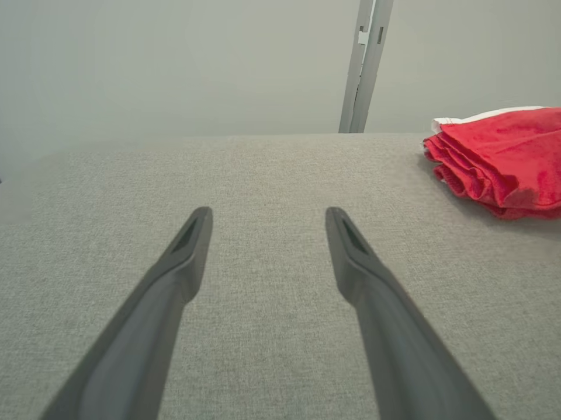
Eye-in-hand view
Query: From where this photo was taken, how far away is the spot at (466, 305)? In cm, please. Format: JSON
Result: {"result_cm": 21.8}
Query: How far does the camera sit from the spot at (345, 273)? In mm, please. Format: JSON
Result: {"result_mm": 90}
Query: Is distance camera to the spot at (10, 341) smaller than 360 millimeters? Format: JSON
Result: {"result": true}
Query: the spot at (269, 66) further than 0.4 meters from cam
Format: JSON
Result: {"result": true}
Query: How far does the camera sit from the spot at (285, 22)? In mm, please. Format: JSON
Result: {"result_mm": 616}
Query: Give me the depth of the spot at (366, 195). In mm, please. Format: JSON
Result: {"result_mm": 312}
